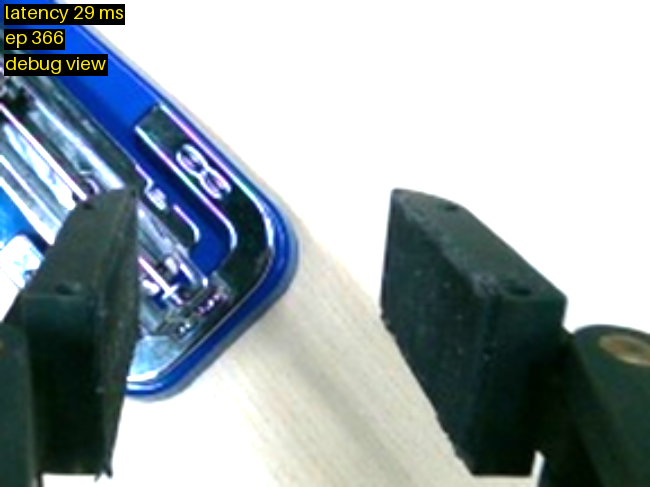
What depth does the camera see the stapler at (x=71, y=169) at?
Looks like 14 cm.
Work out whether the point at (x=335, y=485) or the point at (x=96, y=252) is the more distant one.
The point at (x=335, y=485), it's more distant.
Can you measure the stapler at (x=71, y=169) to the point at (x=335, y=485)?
9 cm
